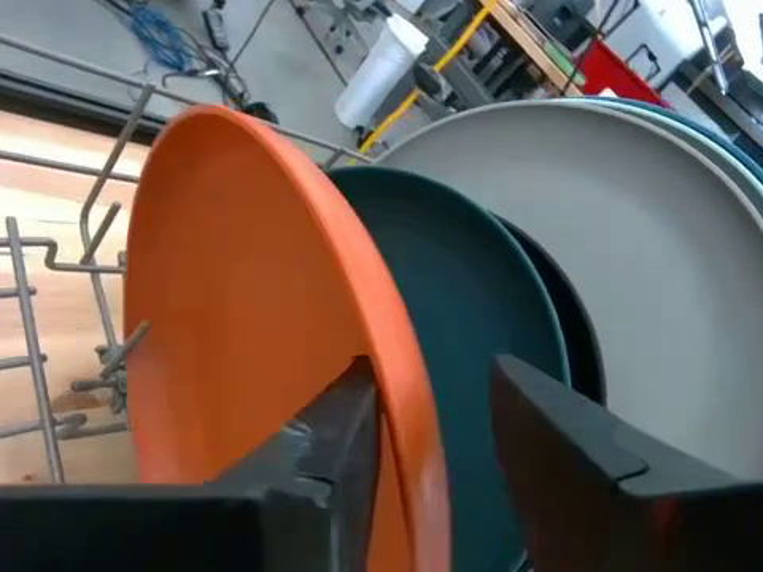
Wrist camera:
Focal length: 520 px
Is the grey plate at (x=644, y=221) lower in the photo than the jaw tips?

No.

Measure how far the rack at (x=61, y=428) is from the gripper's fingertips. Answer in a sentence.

Measured from the fingertips, the rack at (x=61, y=428) is 20.3 centimeters away.

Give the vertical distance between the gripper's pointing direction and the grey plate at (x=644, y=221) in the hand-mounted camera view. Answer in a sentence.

To line the gripper up with the grey plate at (x=644, y=221) in its own frame, it must move 0.4 centimeters up.

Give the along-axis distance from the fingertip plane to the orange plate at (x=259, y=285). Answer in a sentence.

Only counting the approach direction, the orange plate at (x=259, y=285) is forward of the fingertip plane by 6.8 centimeters.

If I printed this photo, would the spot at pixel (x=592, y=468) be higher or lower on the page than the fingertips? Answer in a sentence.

The spot at pixel (x=592, y=468) is lower in the photo.

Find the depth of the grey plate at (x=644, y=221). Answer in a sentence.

The camera's distance to the grey plate at (x=644, y=221) comes out to 23.9 centimeters.

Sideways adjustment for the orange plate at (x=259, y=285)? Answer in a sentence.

The left/right gap between the gripper fingers and the orange plate at (x=259, y=285) measures 5.3 centimeters left.

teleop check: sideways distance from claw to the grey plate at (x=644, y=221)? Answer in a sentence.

The side-to-side move that centers the gripper on the grey plate at (x=644, y=221) is 11.0 centimeters right.

